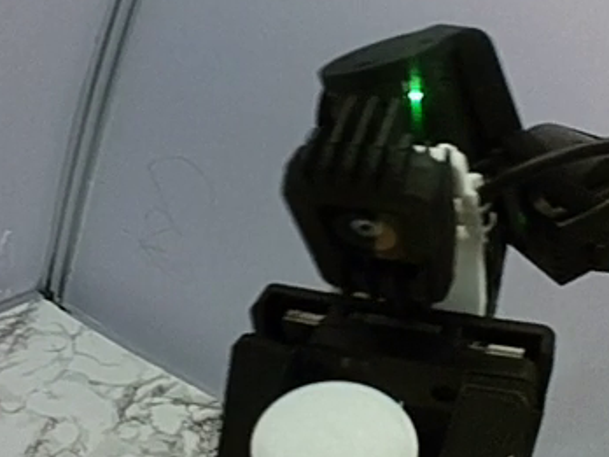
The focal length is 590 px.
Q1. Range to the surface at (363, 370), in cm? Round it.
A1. Roughly 18 centimeters.

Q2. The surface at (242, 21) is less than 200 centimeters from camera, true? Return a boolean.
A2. true

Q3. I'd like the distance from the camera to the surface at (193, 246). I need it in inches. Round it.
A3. Its depth is about 30 inches.

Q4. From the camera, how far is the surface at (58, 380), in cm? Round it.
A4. Roughly 62 centimeters.

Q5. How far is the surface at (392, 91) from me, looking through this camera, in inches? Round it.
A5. The depth is 8 inches.

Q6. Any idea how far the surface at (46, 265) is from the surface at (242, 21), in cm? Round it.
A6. About 45 centimeters apart.

